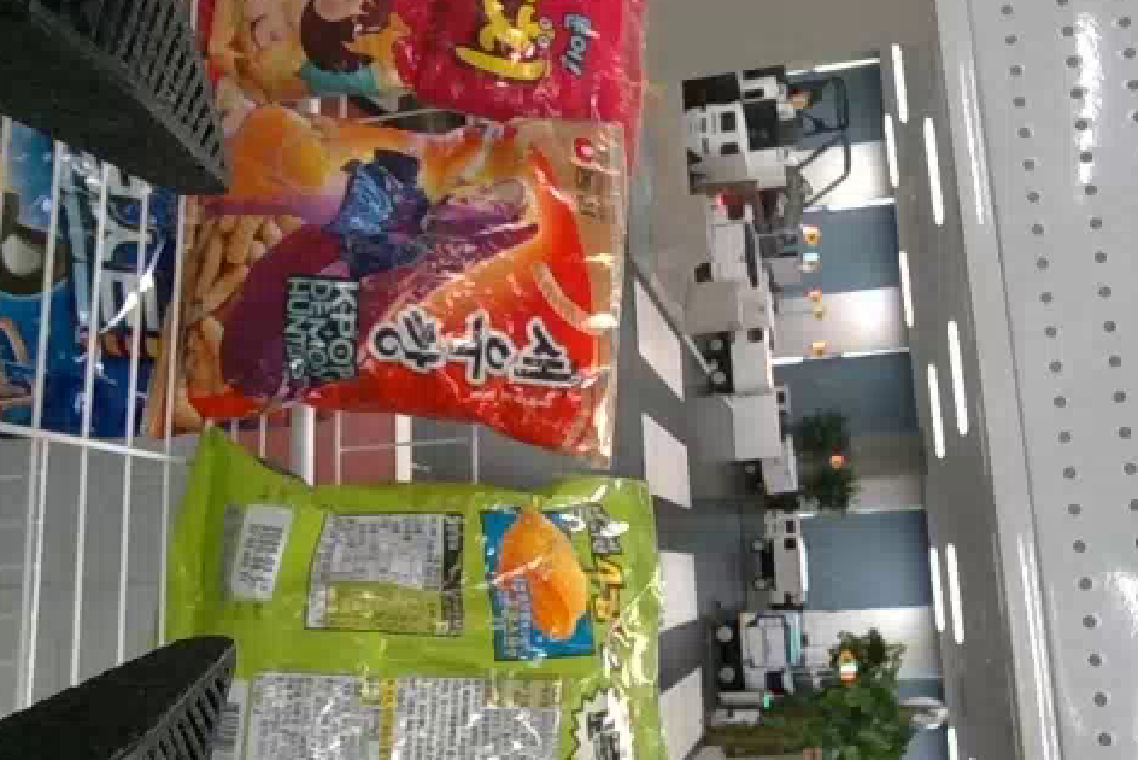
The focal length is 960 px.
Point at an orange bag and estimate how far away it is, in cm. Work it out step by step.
Pixel: (379, 266)
Edge pixels: (186, 266), (619, 294)
Apparent span = √((619 − 186)² + (294 − 266)²) = 434 px
Physical span ≈ 20.7 cm
Distance = focal length × physical span / apparent span = 960 × 20.7 / 434 = 45.8 cm
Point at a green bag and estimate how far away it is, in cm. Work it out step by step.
Pixel: (449, 645)
Edge pixels: (170, 609), (657, 652)
Apparent span = √((657 − 170)² + (652 − 609)²) = 489 px
Physical span ≈ 21.8 cm
Distance = focal length × physical span / apparent span = 960 × 21.8 / 489 = 42.8 cm
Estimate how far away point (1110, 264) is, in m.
0.421
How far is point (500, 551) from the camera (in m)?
0.418
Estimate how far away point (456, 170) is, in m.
0.436
